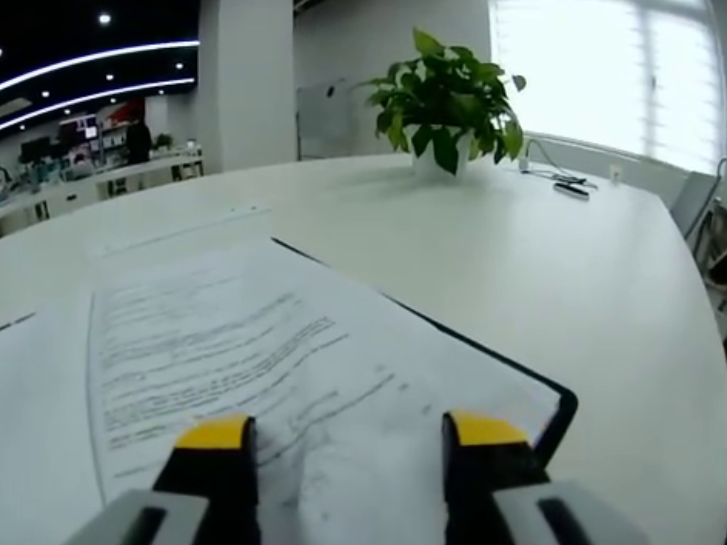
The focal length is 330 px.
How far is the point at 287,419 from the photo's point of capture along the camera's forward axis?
11.9cm

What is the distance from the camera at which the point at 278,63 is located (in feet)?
7.826

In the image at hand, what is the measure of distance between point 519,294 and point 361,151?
2.995 meters

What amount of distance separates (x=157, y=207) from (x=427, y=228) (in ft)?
1.684

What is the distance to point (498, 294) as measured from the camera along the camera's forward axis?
0.234 m

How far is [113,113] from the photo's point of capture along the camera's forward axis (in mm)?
4384

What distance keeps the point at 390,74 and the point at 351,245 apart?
514mm

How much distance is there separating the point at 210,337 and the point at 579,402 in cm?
20.4

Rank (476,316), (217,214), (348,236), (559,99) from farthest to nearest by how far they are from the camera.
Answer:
(559,99), (217,214), (348,236), (476,316)

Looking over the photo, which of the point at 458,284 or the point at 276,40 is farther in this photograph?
the point at 276,40

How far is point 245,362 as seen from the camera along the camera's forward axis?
15.0cm

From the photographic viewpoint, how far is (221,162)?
2.421 metres

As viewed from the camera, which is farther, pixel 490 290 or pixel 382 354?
pixel 490 290

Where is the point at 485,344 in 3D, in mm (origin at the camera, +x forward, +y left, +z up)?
(180, -73, -42)

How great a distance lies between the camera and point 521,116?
189.9 centimetres

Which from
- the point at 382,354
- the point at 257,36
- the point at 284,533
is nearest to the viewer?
the point at 284,533

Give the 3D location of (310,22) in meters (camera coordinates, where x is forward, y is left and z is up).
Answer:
(3.061, 0.610, 3.063)

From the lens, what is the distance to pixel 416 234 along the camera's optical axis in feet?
1.169

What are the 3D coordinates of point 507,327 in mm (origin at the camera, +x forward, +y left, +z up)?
(196, -94, -36)

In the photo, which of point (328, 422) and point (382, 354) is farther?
point (382, 354)

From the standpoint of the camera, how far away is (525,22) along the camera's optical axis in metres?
1.565

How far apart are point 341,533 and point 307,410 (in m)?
0.056

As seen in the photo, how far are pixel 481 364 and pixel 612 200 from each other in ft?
2.834
